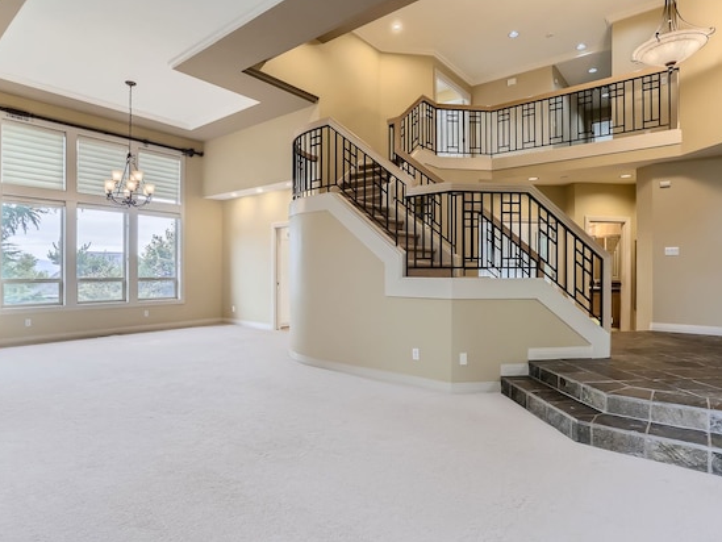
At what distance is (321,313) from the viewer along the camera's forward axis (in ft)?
17.6

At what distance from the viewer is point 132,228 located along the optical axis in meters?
8.24

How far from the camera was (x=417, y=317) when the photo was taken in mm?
4453

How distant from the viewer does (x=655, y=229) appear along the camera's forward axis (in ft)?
21.2

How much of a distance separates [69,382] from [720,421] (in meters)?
6.07

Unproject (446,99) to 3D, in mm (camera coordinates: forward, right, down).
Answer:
(10583, 2223, -4461)

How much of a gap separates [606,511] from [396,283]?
2.79 metres

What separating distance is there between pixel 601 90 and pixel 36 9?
8.55m

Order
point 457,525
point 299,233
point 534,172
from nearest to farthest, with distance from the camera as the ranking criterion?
point 457,525 → point 299,233 → point 534,172

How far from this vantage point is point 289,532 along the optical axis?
2.01 m

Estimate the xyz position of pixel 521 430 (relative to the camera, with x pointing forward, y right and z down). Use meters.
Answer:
(3.26, 1.28, 1.27)

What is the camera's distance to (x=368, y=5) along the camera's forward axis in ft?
14.3

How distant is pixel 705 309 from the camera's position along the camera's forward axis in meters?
6.07

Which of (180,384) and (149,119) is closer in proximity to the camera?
(180,384)

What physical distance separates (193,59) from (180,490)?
546 cm

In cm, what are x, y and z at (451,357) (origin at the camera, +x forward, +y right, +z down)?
(424, 94, 89)

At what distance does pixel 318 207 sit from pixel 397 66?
5.06 m

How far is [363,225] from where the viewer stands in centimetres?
483

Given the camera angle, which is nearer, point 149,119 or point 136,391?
point 136,391

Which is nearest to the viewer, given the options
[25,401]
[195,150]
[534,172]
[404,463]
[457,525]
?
[457,525]

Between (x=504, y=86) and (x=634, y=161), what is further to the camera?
(x=504, y=86)

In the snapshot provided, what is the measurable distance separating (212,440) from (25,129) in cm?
697

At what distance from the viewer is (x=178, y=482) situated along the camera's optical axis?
2.49 meters
